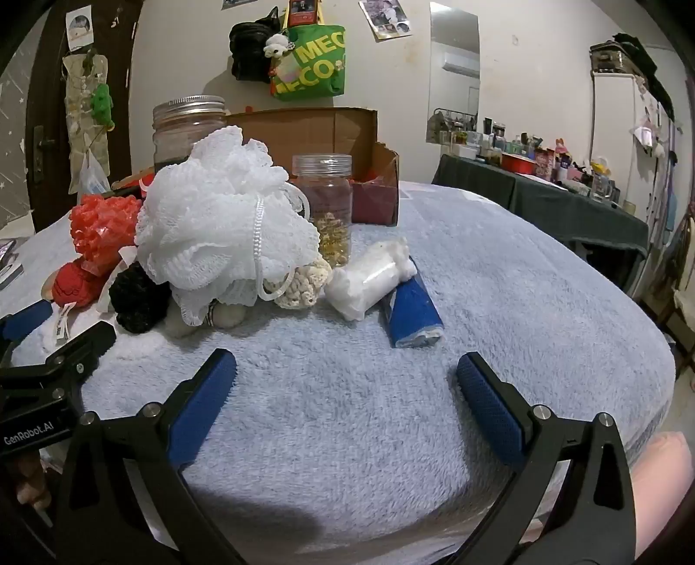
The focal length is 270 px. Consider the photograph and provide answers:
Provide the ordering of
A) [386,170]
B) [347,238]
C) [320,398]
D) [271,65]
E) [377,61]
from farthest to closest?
[377,61]
[271,65]
[386,170]
[347,238]
[320,398]

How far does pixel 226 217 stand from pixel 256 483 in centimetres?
9.7

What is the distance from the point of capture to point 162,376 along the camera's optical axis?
9.5cm

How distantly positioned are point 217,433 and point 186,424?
0.062 feet

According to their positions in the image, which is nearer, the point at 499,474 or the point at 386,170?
the point at 499,474

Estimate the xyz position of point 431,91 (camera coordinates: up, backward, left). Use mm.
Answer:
(956, -1089, -441)

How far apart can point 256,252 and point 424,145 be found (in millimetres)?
1401

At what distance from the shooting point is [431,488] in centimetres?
6.3

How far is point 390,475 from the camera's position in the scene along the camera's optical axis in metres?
0.068

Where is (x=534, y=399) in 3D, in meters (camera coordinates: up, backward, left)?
(-0.055, -0.088, -0.084)

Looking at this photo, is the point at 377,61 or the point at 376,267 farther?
the point at 377,61

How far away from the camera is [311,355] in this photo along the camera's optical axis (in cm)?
11.6

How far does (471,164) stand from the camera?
37.47 inches

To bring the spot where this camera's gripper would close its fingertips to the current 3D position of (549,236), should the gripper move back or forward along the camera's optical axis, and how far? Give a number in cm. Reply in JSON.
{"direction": "forward", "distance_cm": 16.1}

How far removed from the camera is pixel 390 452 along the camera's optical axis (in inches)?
2.99

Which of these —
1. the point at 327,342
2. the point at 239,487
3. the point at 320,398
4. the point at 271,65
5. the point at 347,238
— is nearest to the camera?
the point at 239,487

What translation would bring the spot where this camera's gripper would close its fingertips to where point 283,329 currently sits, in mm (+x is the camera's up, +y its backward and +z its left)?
(10, -1, 32)

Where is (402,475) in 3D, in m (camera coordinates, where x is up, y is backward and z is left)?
(-0.064, -0.068, -0.019)

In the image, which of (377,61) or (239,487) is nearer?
(239,487)

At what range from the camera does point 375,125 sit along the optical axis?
41.9cm

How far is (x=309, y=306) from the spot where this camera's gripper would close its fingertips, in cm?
2.9

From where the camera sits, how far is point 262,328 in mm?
130

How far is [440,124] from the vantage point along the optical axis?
1.181 m

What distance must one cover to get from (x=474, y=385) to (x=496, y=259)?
0.528 feet

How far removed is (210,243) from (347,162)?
0.352 ft

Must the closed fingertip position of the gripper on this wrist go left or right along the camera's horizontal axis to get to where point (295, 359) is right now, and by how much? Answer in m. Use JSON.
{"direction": "left", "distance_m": 0.023}

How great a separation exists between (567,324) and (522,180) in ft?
2.605
